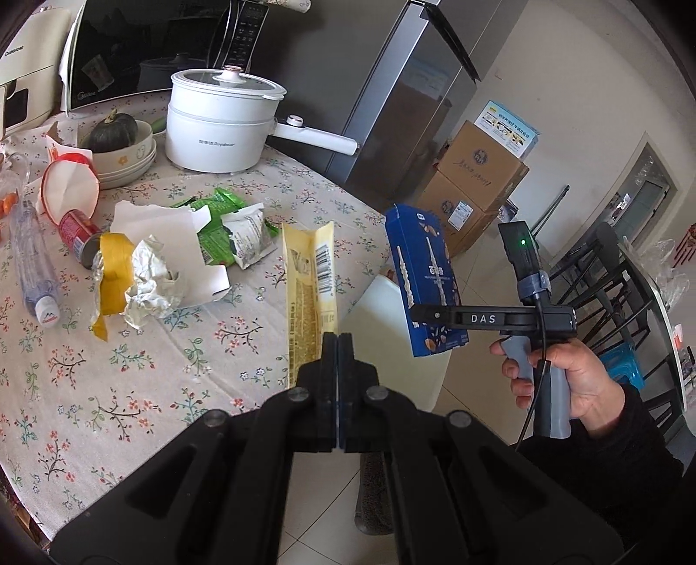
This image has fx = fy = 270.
white electric pot (x, y)	(x=217, y=121)
the green wrapper depth value	36.3 centimetres
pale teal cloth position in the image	Pale teal cloth not found
fridge pixel	(x=391, y=100)
